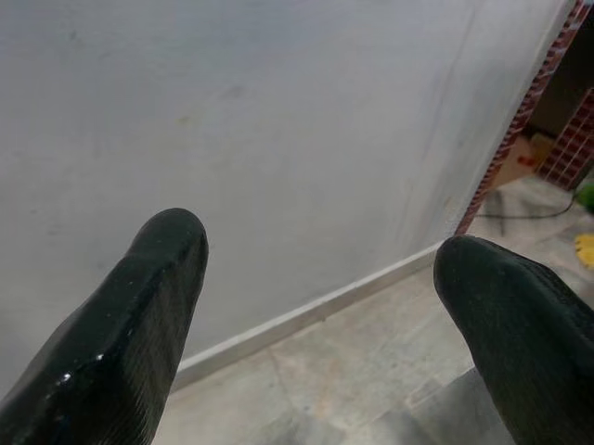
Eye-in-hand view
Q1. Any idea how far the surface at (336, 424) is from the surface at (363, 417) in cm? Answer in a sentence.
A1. In the real scene, the surface at (336, 424) and the surface at (363, 417) are separated by 6.8cm, point to point.

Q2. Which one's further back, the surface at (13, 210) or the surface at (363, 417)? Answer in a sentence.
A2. Of the pair the surface at (13, 210) and the surface at (363, 417), the one farther out is the surface at (363, 417).

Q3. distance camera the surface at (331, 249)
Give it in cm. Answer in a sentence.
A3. Measured from the camera, the surface at (331, 249) is 90.5cm away.

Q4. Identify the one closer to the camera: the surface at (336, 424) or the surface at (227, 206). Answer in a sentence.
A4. Comparing how far the surface at (336, 424) and the surface at (227, 206) are from the camera, the nearer is the surface at (227, 206).

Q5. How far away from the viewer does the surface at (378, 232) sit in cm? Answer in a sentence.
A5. The distance from the camera to the surface at (378, 232) is 97.7cm.

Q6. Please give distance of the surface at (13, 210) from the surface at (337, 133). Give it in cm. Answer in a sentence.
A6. The direct distance between the surface at (13, 210) and the surface at (337, 133) works out to 49.6cm.

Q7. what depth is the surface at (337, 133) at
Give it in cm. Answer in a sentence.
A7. Along the camera's viewing axis, the surface at (337, 133) is 68.3cm out.

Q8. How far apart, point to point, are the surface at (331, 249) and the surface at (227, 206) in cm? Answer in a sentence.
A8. As the crow flies, the surface at (331, 249) to the surface at (227, 206) is 33.9cm.

